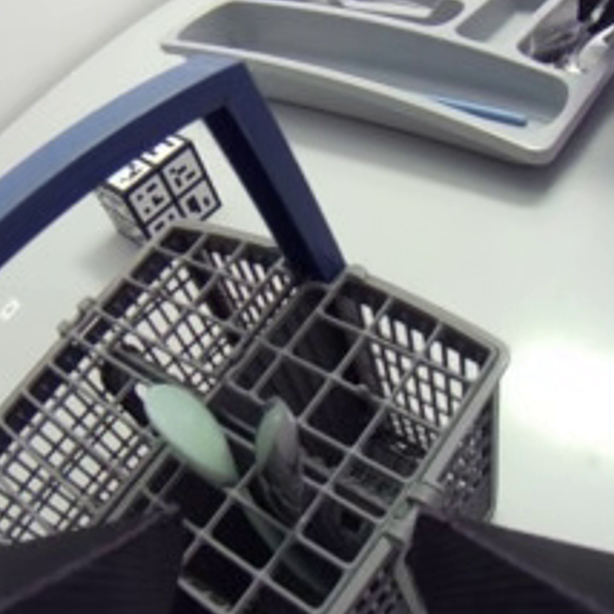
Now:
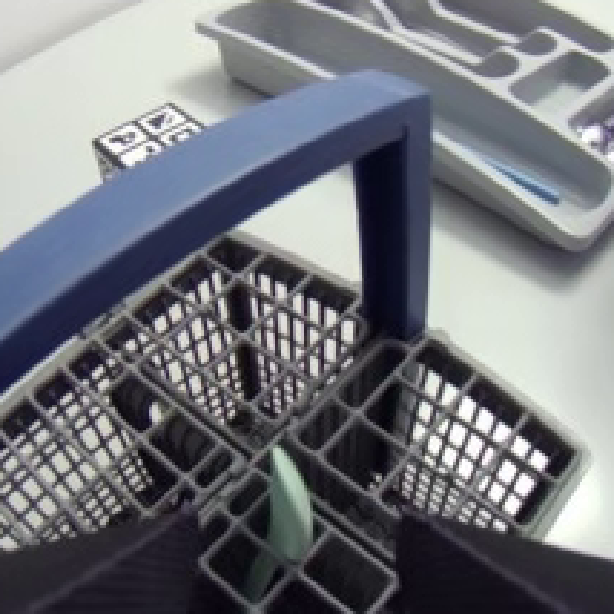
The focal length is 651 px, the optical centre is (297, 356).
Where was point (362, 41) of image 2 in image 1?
[314, 22]
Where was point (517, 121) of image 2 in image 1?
[469, 58]
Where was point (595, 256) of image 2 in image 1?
[566, 165]
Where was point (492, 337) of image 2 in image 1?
[468, 260]
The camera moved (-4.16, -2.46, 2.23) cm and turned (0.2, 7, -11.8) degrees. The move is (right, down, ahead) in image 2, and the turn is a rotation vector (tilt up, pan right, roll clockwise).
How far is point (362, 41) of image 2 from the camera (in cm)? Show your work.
Same point in image 1: (314, 22)
Lens distortion: too large to triangulate
Estimated depth ≈ 47.7 cm
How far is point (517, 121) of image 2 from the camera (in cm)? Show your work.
Same point in image 1: (469, 58)
Lens distortion: too large to triangulate
Estimated depth ≈ 41.7 cm
